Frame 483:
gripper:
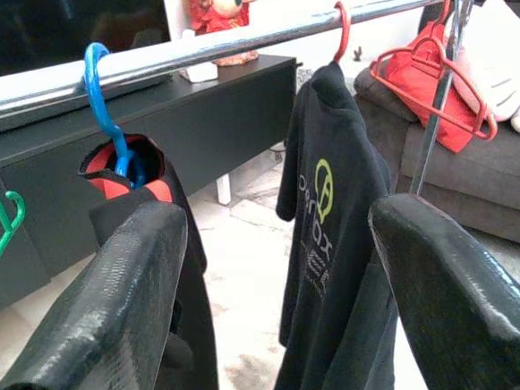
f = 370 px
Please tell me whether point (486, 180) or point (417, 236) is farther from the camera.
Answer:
Point (486, 180).
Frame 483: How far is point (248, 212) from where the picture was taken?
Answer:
142.6 centimeters.
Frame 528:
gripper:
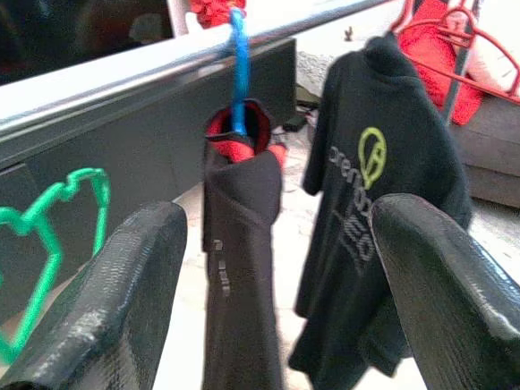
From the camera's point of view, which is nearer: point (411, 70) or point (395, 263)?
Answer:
Point (395, 263).
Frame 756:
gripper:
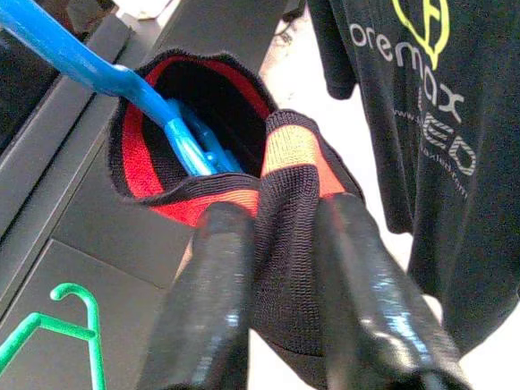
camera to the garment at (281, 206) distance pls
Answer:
10.0 centimeters.
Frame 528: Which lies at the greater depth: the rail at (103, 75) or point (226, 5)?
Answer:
Point (226, 5).
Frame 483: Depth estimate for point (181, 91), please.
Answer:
102.7 centimeters.
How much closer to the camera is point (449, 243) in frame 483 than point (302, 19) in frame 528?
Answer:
18.7 centimeters.
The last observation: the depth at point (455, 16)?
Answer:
24.5 centimeters.
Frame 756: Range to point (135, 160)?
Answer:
13.6 centimeters.
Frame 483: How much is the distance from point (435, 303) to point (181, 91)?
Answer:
104.0 centimeters.
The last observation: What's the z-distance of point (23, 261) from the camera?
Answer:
62.2 centimeters.
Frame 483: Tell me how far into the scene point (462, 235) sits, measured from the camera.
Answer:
7.2 centimeters.
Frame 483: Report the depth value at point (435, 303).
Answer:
7.0 centimeters.
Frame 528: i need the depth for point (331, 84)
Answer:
56.5 centimeters.
